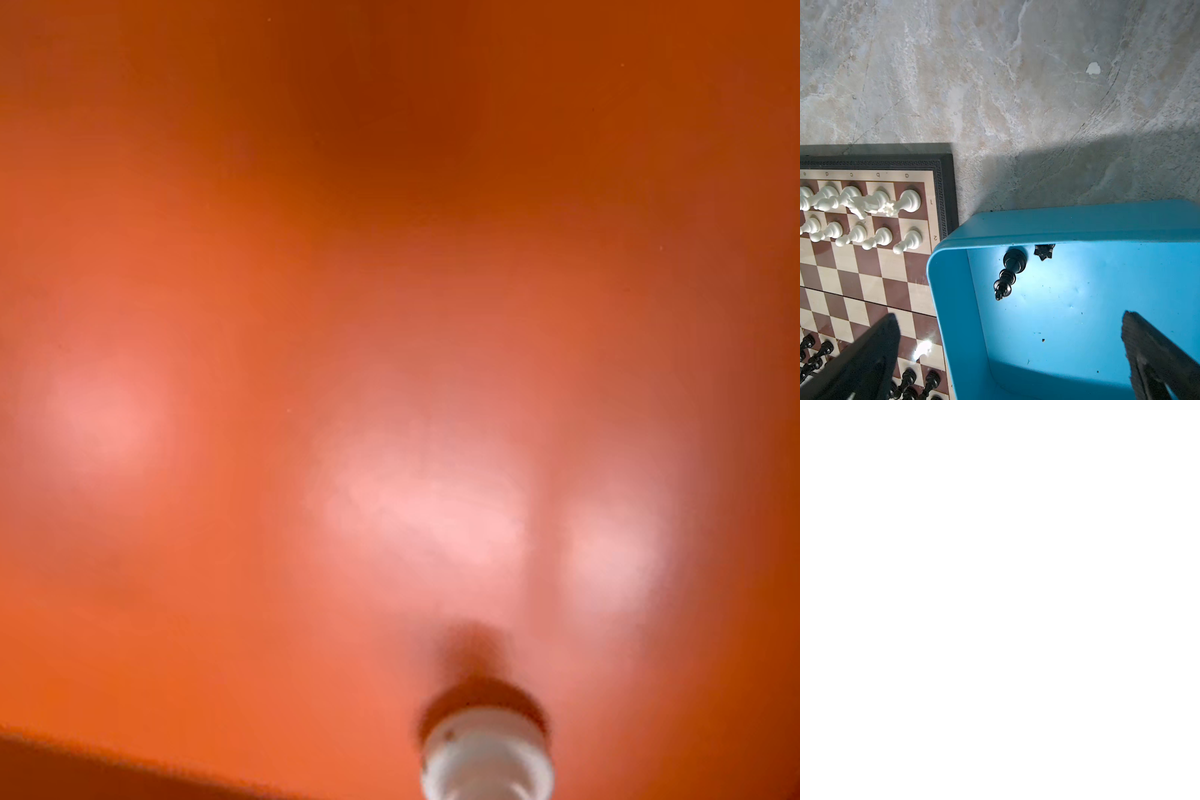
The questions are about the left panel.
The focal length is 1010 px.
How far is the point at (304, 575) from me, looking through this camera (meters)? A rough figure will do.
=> I'd estimate 0.11m.
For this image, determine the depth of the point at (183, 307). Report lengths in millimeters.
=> Roughly 96mm from the viewpoint.
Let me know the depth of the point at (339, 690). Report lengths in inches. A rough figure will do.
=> It's about 5in away.
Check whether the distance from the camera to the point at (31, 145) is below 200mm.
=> yes
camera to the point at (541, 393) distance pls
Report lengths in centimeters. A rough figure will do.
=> Around 10cm.
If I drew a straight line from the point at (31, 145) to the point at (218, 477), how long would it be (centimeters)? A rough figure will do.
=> About 3cm apart.
